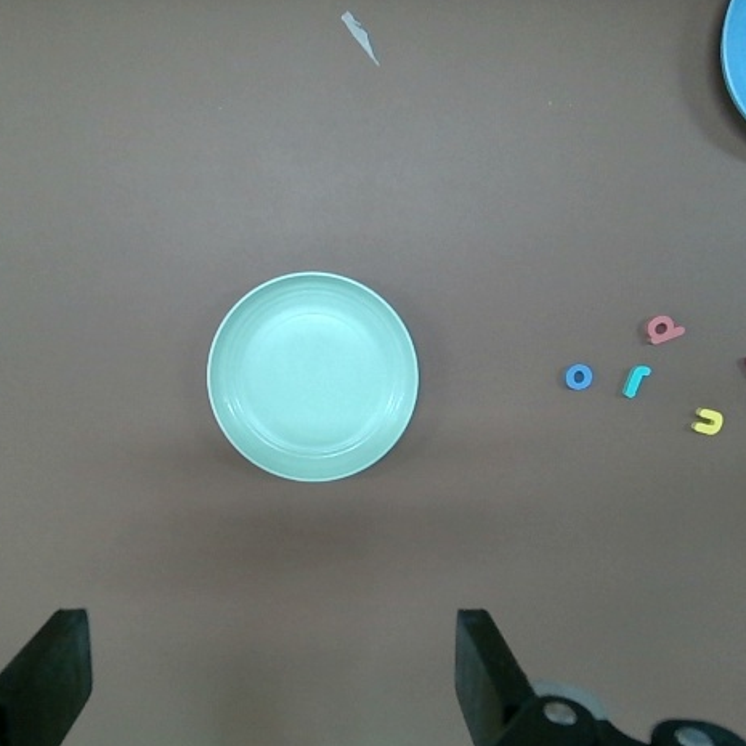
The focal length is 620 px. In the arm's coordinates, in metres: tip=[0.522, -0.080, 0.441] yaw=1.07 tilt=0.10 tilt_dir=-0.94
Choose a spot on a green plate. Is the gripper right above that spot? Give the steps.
Green plate: at (312, 368)
Spot straight below the gripper: (323, 370)
Offset right in the picture ≈ -0.011 m
Offset up in the picture ≈ 0.002 m
Picture right, in the arm's axes = (cos(yaw), sin(yaw)) = (cos(1.07), sin(1.07)) = (0.480, 0.877)
Picture up, in the arm's axes = (-sin(yaw), cos(yaw)) = (-0.877, 0.480)
Move = offset right * picture right + offset up * picture up = -0.011 * (0.480, 0.877) + 0.002 * (-0.877, 0.480) = (-0.007, -0.009) m
New position = tip + move = (0.522, -0.080) + (-0.007, -0.009) = (0.515, -0.089) m
Distance to move = sqrt((-0.007)^2 + (-0.009)^2) = 0.011 m
Lined up (within 0.02 m)? 0.011 < 0.02, so yes
